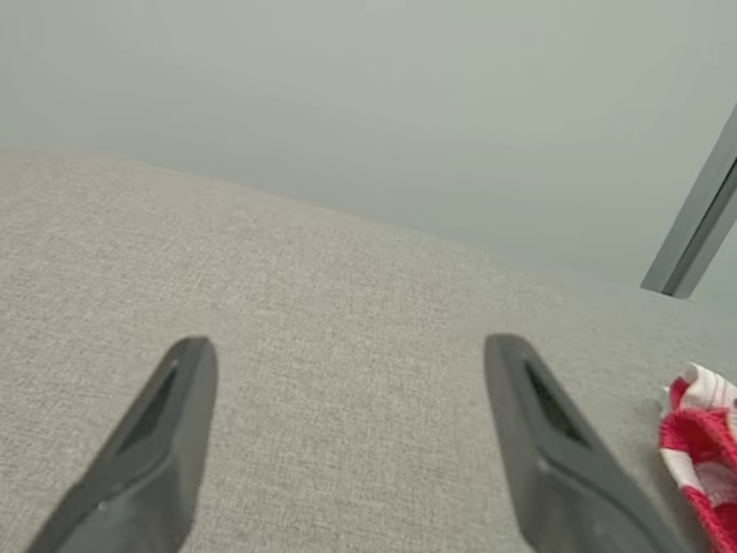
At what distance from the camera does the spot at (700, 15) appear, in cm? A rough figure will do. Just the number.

66

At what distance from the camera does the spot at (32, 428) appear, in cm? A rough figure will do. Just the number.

25

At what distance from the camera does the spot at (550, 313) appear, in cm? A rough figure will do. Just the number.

41

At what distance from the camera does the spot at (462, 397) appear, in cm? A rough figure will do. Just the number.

31

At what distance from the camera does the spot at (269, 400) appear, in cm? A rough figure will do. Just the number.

29

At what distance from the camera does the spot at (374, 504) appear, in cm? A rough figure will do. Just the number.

25

